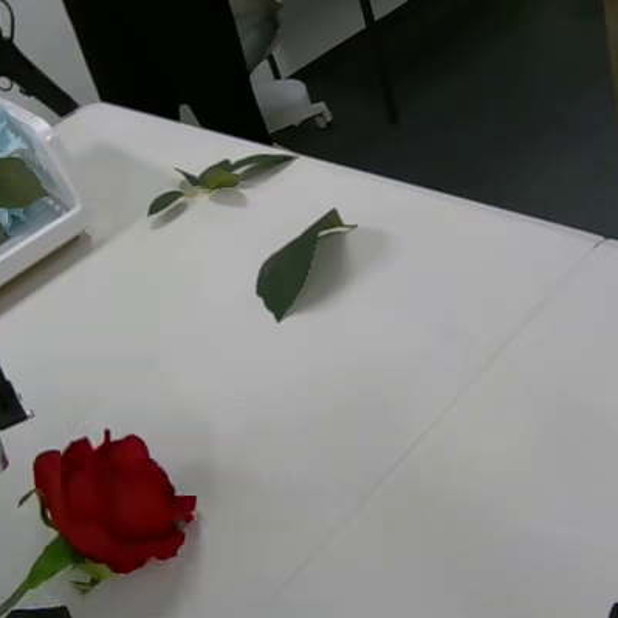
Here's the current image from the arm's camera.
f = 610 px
The real-world width of the red rose is close to 8 cm.
The distance between the lens and the red rose is 32 cm.
